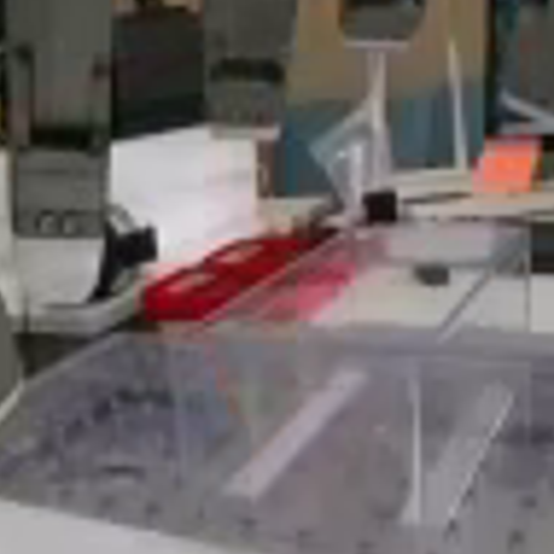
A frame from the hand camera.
- the spot at pixel (405,113) depth: 265.8 centimetres.
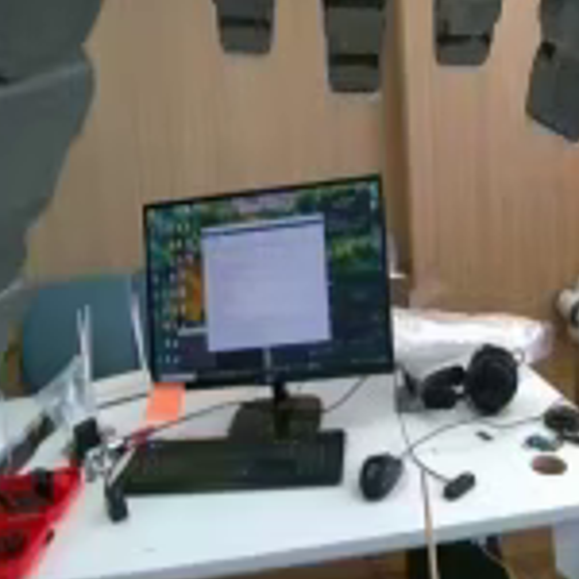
- the spot at pixel (484,561) depth: 114.1 centimetres.
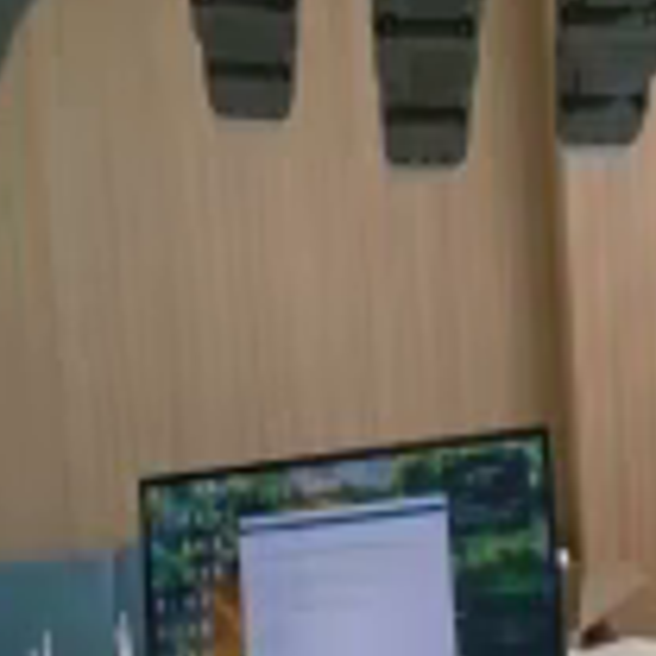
- the spot at pixel (129,72) depth: 293.8 centimetres.
